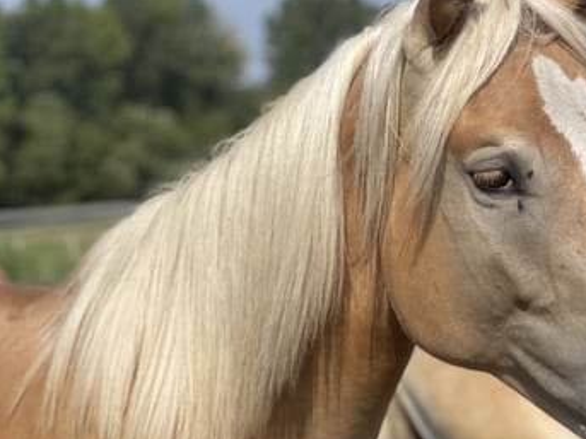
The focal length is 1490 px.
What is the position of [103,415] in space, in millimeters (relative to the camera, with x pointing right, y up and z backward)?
(-291, -301, -2255)

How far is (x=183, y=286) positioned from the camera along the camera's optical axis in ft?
7.47

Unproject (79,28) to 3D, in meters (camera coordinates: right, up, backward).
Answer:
(-8.47, 7.57, -59.26)

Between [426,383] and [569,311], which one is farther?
[426,383]

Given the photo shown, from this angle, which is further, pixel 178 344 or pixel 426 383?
pixel 426 383

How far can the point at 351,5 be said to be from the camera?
6156 centimetres

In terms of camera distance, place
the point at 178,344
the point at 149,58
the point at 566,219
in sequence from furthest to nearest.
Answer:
the point at 149,58, the point at 178,344, the point at 566,219

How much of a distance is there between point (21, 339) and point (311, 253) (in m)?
0.76

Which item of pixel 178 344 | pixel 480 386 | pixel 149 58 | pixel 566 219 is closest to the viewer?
pixel 566 219

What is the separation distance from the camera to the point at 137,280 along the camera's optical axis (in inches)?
92.6

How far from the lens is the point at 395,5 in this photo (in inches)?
87.7

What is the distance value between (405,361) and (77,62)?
188ft

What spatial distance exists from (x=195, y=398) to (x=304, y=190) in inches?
14.2

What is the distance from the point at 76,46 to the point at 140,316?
57.1 meters

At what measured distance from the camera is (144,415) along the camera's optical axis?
7.28ft

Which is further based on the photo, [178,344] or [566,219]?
[178,344]

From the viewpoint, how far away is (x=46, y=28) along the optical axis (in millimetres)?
59122

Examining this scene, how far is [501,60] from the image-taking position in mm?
1960

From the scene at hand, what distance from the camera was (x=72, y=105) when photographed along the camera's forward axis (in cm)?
5813

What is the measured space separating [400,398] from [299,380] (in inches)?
90.6

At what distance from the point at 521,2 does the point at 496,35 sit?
93 millimetres

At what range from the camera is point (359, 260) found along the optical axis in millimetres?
2140

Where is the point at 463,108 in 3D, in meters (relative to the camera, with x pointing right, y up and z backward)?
(0.22, 0.14, -1.96)
